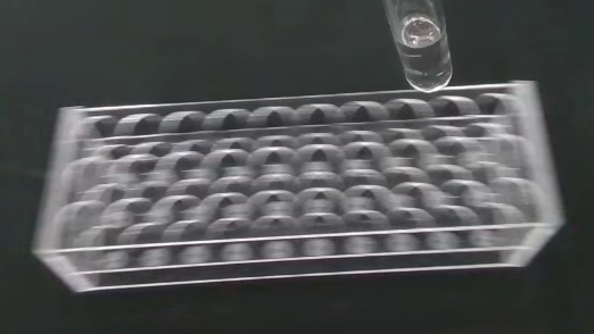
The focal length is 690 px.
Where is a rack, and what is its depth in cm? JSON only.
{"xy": [296, 182], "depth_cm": 43.1}
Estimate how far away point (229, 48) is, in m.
0.49
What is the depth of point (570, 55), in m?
0.47
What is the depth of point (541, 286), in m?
0.39
